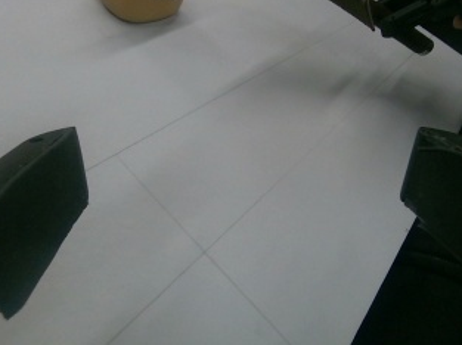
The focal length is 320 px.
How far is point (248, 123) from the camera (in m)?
0.286
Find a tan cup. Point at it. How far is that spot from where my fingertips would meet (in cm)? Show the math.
Where the fingertips would meet: at (238, 154), depth ≈ 10.8 cm
Tan cup: at (155, 6), depth ≈ 29.7 cm
Ahead = object depth − fingertip depth = 29.7 − 10.8 = 18.9 cm
Right of the fingertips ≈ -6.9 cm
Down from the fingertips ≈ -14.6 cm
Distance = √(ahead² + right² + down²) = √(18.9² + (-6.9)² + (-14.6)²) = 24.9 cm
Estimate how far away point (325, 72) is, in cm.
36.8
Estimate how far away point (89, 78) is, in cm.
25.5
